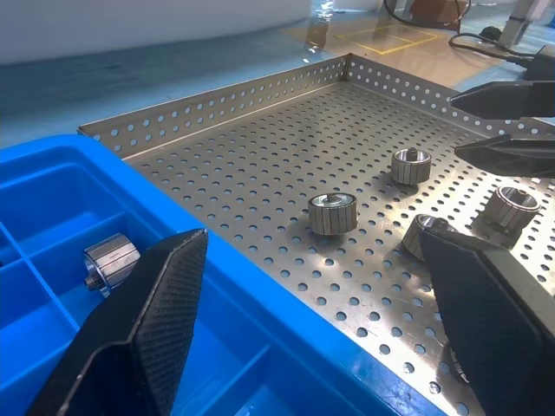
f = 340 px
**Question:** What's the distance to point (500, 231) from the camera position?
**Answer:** about 0.283 m

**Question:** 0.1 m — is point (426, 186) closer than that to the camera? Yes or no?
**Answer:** no

